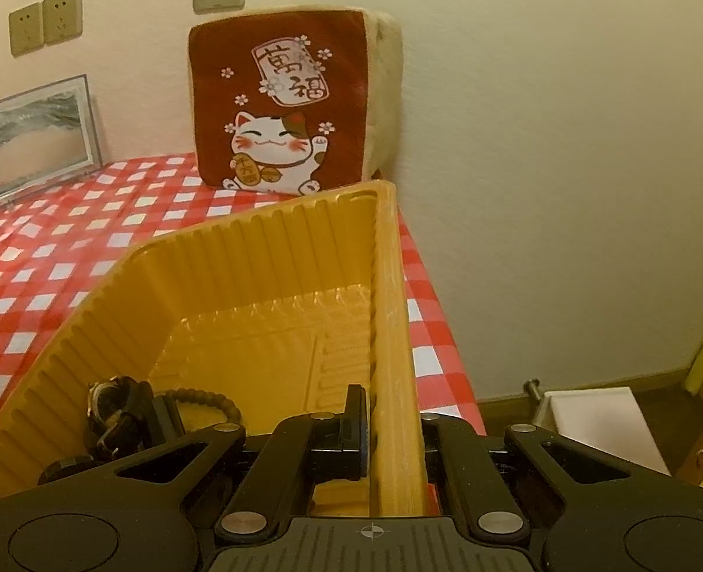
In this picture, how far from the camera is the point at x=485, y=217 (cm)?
roughly 82.4 centimetres
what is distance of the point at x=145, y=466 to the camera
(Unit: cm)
roughly 6.5 centimetres
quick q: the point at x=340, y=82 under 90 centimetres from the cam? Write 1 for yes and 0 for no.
1
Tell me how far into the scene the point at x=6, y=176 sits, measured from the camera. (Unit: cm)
roughly 51.8 centimetres
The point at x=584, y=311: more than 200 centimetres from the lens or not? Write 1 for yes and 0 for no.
0
